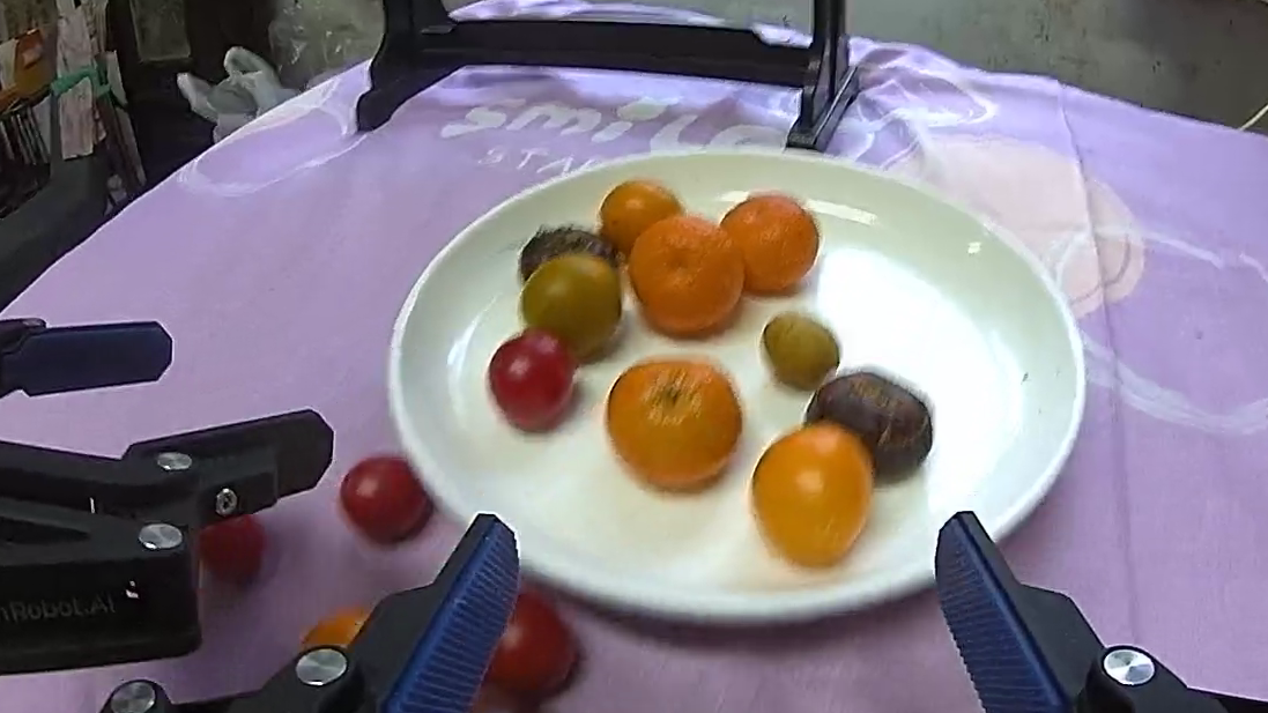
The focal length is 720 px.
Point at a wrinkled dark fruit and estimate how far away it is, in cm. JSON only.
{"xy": [869, 406], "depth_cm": 22.3}
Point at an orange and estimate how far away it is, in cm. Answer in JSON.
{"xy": [676, 421], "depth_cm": 21.0}
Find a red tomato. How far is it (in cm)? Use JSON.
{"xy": [380, 494], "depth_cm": 20.4}
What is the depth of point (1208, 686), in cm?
16.3
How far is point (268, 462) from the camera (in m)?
0.119
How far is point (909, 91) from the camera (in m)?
0.485
